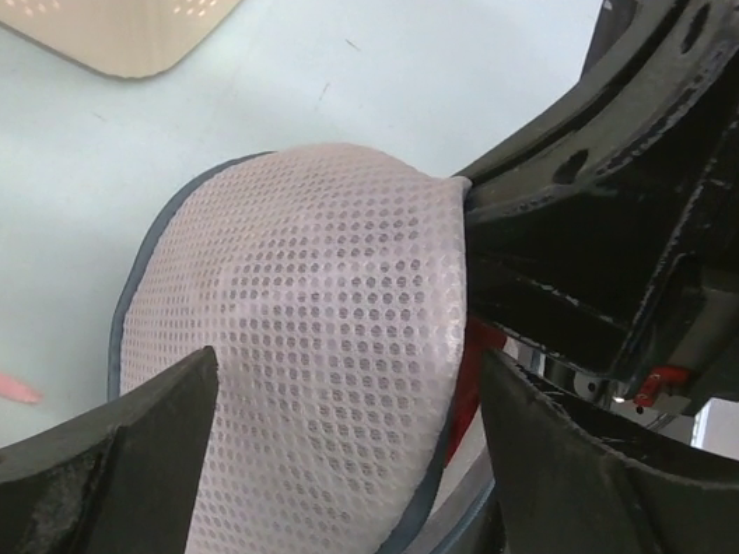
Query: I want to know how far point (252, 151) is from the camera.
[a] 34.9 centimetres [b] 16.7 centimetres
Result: [a] 34.9 centimetres
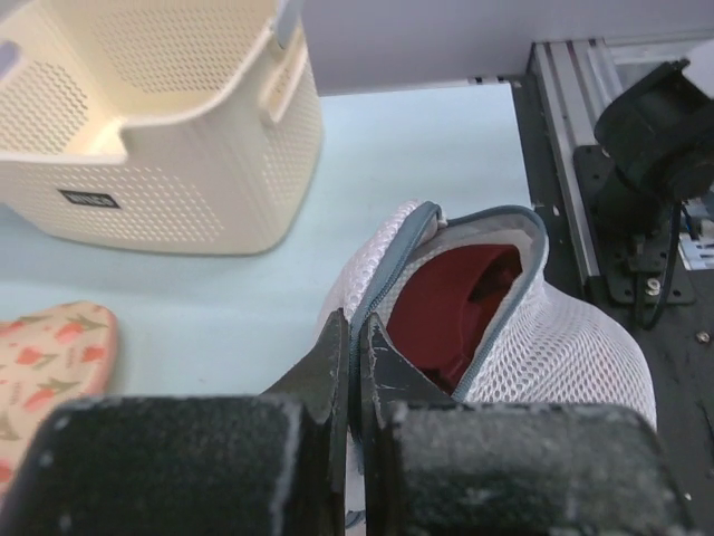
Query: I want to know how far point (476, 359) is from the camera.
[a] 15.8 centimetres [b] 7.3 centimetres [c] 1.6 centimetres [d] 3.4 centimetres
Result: [a] 15.8 centimetres
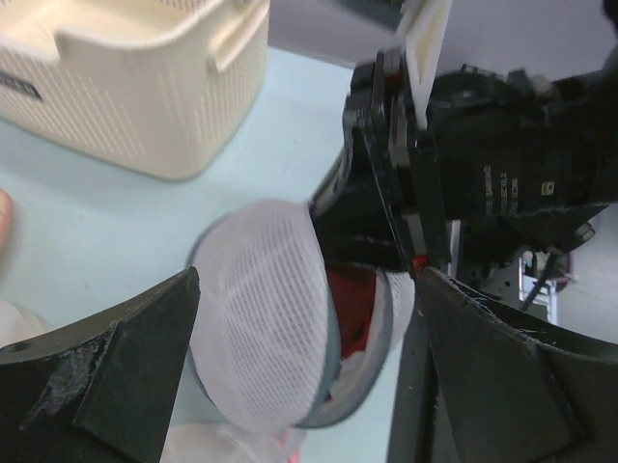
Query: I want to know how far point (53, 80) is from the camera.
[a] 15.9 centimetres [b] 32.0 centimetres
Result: [b] 32.0 centimetres
